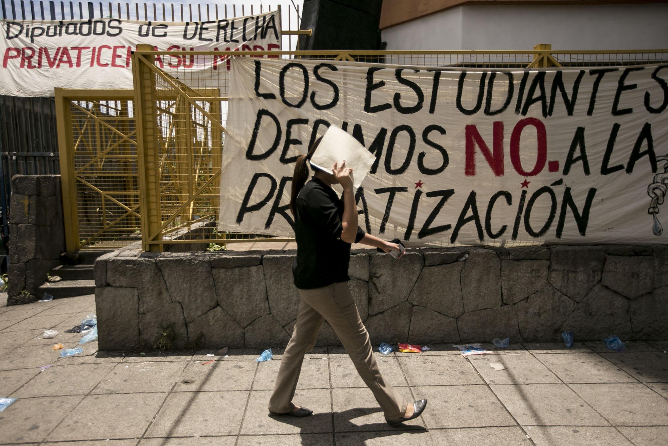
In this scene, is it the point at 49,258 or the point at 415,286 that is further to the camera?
the point at 49,258

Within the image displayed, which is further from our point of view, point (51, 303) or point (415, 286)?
point (51, 303)

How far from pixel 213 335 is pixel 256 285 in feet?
2.02

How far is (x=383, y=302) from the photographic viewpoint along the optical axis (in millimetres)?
4488

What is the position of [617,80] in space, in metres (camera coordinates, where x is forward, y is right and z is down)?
(4.54, 2.65, -1.34)

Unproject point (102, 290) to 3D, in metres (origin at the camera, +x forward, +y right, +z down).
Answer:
(4.42, -2.11, 0.62)

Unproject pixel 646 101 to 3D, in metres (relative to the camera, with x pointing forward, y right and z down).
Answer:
(4.56, 2.94, -1.14)

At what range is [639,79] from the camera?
455 centimetres

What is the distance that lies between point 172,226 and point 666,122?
487cm

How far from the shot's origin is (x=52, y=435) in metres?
3.12

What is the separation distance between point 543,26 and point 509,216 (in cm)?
413

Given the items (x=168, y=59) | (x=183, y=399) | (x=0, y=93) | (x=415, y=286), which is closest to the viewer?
(x=183, y=399)

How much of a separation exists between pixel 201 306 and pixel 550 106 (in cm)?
374

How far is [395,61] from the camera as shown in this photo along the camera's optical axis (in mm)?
5922

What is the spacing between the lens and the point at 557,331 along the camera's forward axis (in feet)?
15.1

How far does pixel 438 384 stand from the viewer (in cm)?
377

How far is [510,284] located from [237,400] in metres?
2.67

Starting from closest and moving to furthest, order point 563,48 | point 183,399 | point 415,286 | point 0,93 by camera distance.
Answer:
point 183,399, point 415,286, point 563,48, point 0,93

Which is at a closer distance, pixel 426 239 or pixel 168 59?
pixel 426 239

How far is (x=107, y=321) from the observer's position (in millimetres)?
4430

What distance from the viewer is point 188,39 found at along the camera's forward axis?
336 inches

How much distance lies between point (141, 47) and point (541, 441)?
4504 mm

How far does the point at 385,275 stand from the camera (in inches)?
176
